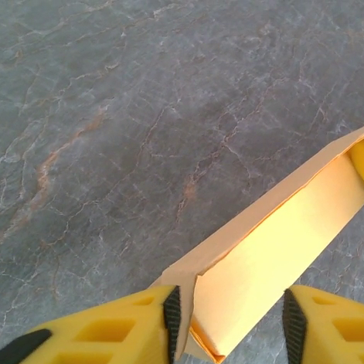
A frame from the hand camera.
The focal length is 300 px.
How far ahead of your fingertips is the box at pixel (294, 232), counting only the way the gripper faces in centimetres? Number only.
=> 6.5
Relative to my fingertips, how far to the side is the box at pixel (294, 232) in centimetres?
=> 3.3 to the right
